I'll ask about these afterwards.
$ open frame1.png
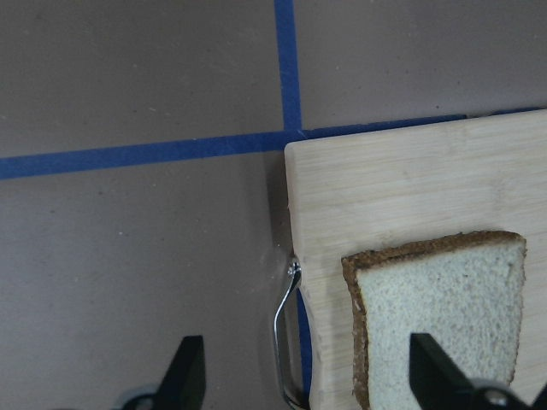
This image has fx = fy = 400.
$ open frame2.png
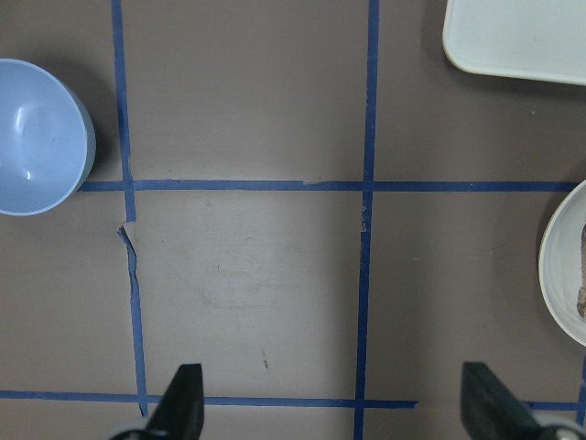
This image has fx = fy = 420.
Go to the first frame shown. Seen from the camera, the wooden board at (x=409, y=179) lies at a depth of 21.7cm.
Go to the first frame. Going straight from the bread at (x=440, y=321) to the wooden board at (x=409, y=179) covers 8.4cm.
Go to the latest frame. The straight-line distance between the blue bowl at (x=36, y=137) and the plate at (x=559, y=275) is 53.6cm.
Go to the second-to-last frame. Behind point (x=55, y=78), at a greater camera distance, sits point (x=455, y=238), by 4.4cm.
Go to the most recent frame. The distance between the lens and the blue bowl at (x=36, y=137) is 41.7cm.
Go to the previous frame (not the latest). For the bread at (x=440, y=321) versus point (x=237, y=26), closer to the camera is point (x=237, y=26).
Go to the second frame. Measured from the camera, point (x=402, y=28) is 39.4cm away.
